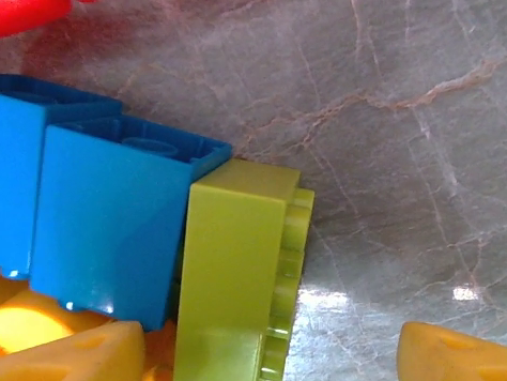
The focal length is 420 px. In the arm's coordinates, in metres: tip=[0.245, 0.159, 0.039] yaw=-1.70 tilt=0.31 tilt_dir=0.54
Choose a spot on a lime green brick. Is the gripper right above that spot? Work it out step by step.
Lime green brick: at (235, 295)
Spot straight below the gripper: (273, 342)
Offset right in the image ≈ -0.006 m
Offset up in the image ≈ 0.014 m
Image right, in the arm's axes = (cos(yaw), sin(yaw)) = (cos(-1.70), sin(-1.70)) = (-0.129, -0.992)
Image up, in the arm's axes = (-sin(yaw), cos(yaw)) = (0.992, -0.129)
Move = offset right * image right + offset up * image up = -0.006 * (-0.129, -0.992) + 0.014 * (0.992, -0.129) = (0.015, 0.004) m
Target = tip + move = (0.245, 0.159) + (0.015, 0.004) = (0.260, 0.163) m
Distance to move = sqrt(0.015^2 + 0.004^2) = 0.016 m
Lined up (within 0.02 m)? 0.016 < 0.02, so yes
